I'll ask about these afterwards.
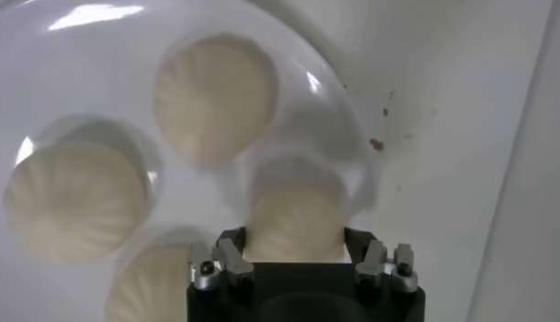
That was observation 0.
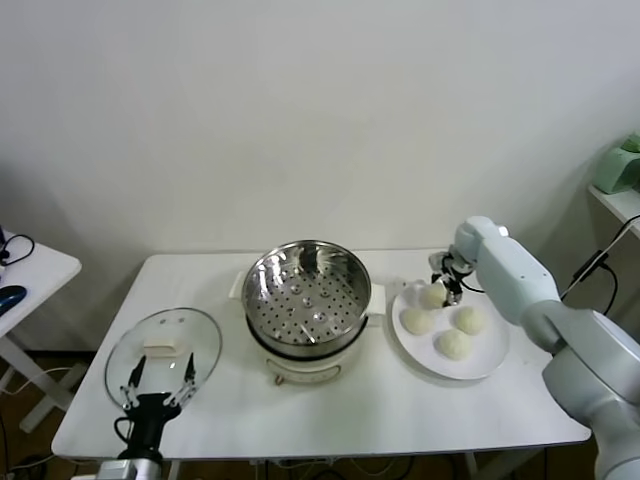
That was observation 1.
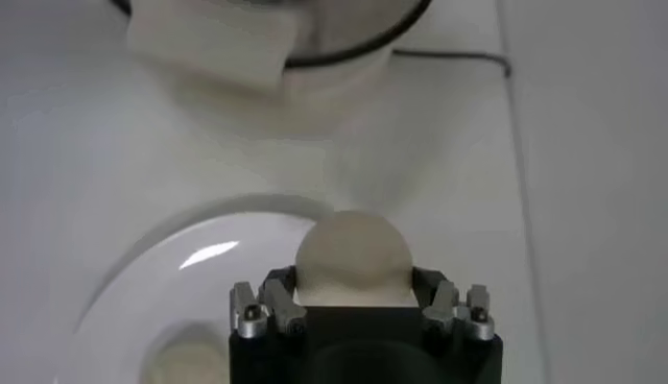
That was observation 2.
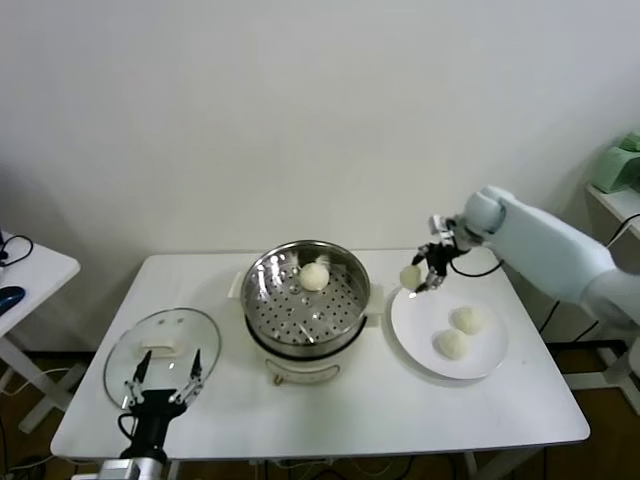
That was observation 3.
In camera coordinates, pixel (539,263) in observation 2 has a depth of 43.5 centimetres.
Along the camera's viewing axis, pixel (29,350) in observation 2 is 31.0 centimetres out.
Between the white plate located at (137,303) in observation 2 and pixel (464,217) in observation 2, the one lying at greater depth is pixel (464,217) in observation 2.
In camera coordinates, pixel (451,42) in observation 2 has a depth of 49.9 centimetres.
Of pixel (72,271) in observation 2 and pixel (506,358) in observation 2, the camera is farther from pixel (506,358) in observation 2.
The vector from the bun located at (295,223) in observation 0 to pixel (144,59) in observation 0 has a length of 18.0 centimetres.
